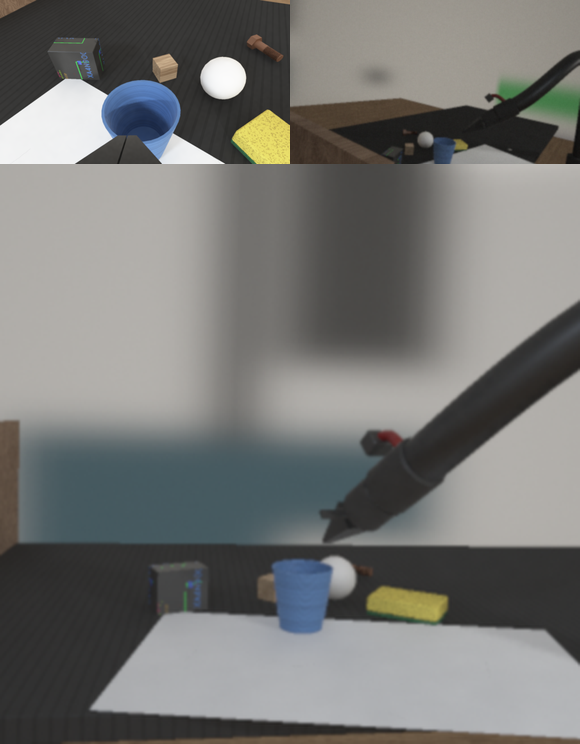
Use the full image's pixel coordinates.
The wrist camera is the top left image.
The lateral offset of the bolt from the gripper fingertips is 25 centimetres right.
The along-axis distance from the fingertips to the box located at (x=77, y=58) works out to 20 centimetres.
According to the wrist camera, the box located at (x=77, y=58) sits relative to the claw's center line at 5 centimetres up.
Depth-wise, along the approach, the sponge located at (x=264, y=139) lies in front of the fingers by 10 centimetres.
